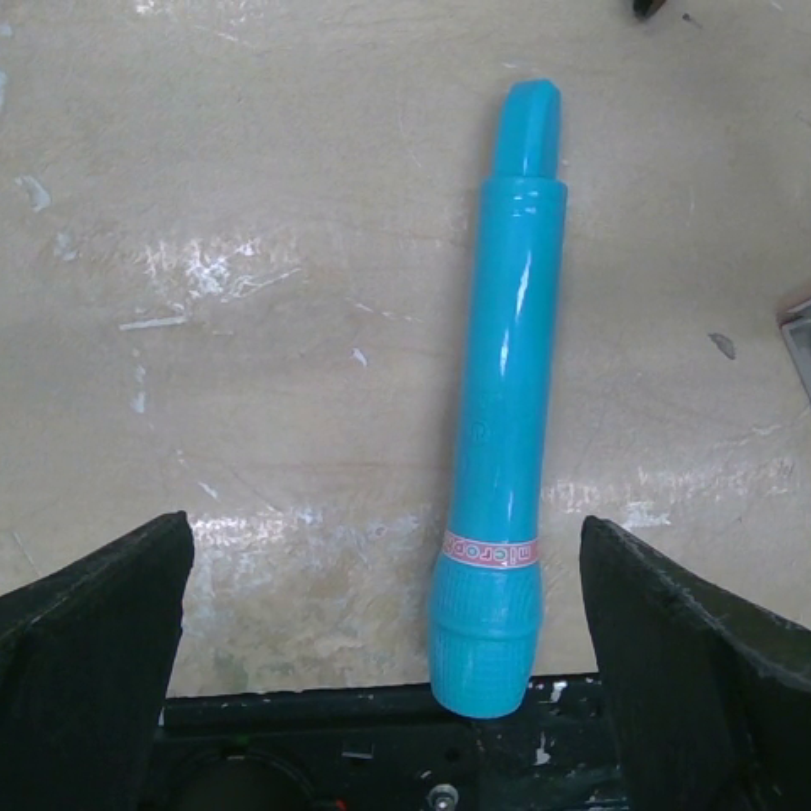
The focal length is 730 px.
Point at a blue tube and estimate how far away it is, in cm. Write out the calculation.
Location: (507, 389)
Edges: (478, 718), (517, 83)
Apparent span = √((517 − 478)² + (718 − 83)²) = 636 px
Real span ≈ 23.4 cm
Distance from the camera = focal length × real span / apparent span = 730 × 23.4 / 636 = 26.9 cm
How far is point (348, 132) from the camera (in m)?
0.275
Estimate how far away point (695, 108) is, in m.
0.279
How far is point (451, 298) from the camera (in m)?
0.287
